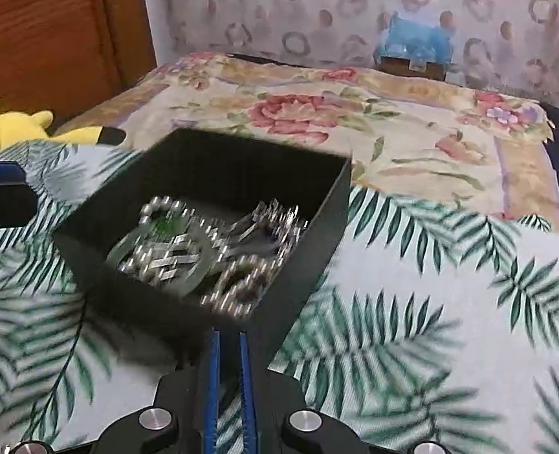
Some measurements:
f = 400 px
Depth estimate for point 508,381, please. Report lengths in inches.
Around 6.9 inches
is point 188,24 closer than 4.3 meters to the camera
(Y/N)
Y
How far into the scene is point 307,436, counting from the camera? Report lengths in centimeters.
Around 7.2 centimeters
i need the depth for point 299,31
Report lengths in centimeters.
Around 190.0 centimeters
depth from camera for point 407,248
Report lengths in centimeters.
Around 25.1 centimeters
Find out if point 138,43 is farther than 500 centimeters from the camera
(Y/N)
N
